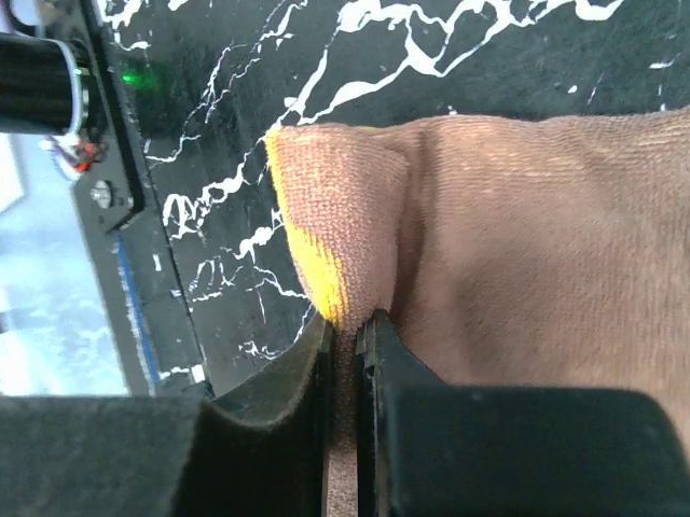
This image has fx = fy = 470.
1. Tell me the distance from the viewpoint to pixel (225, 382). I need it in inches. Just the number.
11.1
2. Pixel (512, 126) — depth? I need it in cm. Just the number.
12.7
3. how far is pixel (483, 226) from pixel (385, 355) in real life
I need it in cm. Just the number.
5.8
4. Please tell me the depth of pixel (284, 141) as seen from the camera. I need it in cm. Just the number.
13.1
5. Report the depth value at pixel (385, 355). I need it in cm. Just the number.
9.8
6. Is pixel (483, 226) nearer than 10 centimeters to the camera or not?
No
